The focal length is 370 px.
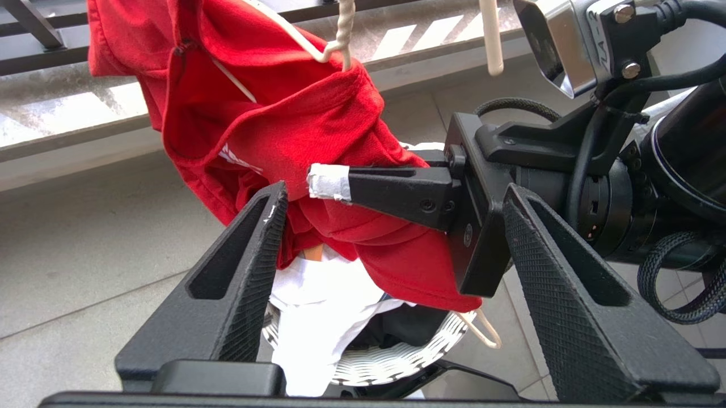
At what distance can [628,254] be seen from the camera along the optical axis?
0.626 feet

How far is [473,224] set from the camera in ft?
0.57

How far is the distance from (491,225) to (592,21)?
92 millimetres

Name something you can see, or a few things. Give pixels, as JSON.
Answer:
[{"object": "cream wire hanger", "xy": [345, 34]}]

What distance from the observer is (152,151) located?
75.1cm

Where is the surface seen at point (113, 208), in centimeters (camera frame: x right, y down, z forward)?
(-52.7, 0.1, 77.7)

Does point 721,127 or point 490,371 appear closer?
point 721,127

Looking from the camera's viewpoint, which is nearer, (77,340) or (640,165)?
(640,165)

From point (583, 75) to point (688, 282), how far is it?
1436 millimetres

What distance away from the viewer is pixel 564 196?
18.3 cm

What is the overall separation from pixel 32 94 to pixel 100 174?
264mm

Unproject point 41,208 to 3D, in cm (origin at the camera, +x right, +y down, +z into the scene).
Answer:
(-64.8, 0.1, 74.0)

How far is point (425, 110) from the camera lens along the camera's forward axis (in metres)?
1.02

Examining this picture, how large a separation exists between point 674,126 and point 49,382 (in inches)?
39.55

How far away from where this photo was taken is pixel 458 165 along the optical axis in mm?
188

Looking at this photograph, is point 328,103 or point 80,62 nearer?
point 328,103

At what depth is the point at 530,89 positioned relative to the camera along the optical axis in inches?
44.27

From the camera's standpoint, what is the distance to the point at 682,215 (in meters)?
0.18
